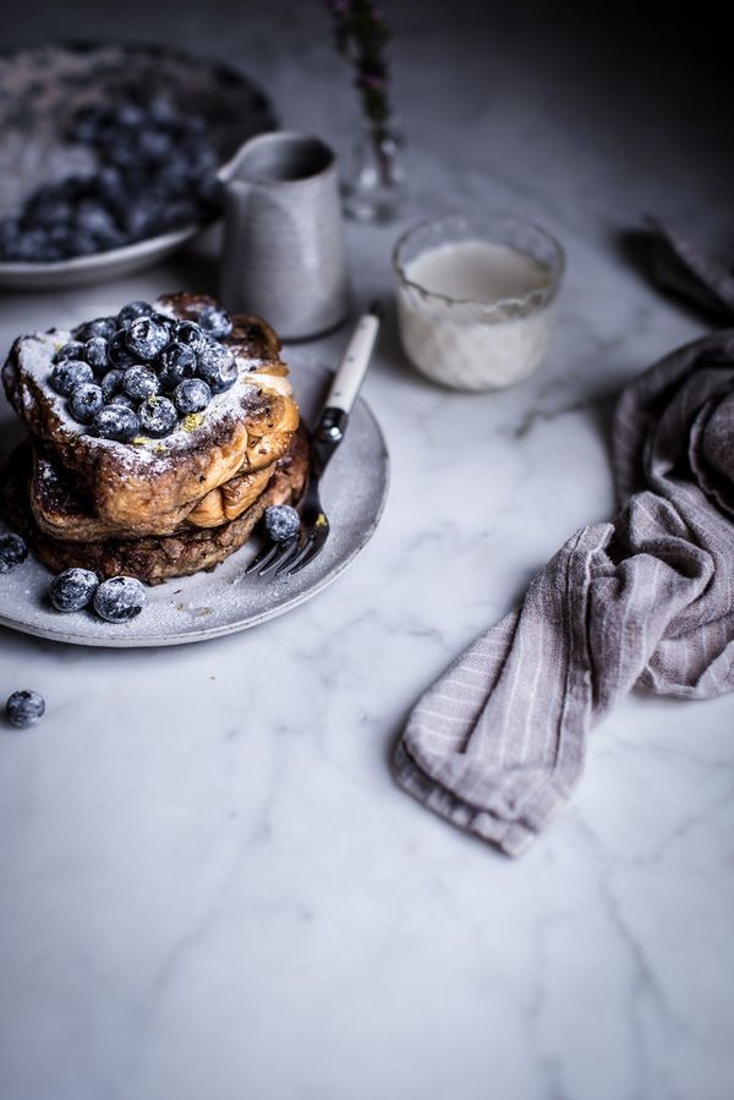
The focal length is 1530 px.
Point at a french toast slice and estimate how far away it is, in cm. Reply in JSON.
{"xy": [92, 527], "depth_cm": 67.5}
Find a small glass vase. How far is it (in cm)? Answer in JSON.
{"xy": [374, 175], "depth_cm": 94.2}
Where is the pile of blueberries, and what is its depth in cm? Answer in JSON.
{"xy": [143, 371], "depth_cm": 67.4}
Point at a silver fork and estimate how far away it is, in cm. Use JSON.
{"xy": [323, 454], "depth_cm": 73.5}
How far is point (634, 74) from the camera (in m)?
1.040
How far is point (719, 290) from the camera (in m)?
0.836
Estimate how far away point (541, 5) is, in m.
1.108
